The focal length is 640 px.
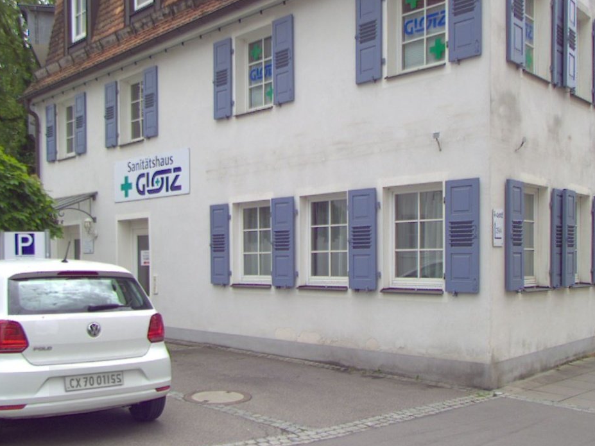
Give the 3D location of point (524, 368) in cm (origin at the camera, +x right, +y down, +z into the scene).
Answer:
(289, 179, 819)

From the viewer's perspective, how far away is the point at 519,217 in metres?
8.06

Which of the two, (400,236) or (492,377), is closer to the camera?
(492,377)

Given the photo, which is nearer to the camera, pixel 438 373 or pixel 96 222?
pixel 438 373

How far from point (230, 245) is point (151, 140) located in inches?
117

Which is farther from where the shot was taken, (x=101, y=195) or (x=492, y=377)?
(x=101, y=195)

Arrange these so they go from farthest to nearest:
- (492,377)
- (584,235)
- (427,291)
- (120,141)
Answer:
(120,141) → (584,235) → (427,291) → (492,377)

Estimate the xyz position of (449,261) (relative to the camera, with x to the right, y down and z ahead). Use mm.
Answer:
(1853, 462, 7911)

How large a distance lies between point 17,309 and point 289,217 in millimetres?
4671

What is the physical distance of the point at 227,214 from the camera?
10729mm

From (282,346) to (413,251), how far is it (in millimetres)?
2539

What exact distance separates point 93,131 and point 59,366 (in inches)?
386

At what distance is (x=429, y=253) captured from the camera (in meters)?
8.72

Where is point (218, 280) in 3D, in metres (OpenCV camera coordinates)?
(-1.36, 0.95, 10.85)

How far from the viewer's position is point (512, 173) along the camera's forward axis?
808 cm

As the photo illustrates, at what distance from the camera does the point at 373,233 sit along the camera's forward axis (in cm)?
866

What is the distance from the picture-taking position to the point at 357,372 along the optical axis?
8.37 m

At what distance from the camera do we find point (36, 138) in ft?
50.3

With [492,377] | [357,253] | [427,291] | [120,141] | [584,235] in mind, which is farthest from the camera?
[120,141]

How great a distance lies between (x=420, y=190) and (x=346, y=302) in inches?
71.6

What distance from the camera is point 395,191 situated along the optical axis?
8.79 m

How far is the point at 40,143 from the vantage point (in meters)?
15.5

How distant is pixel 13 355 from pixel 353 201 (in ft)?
17.2
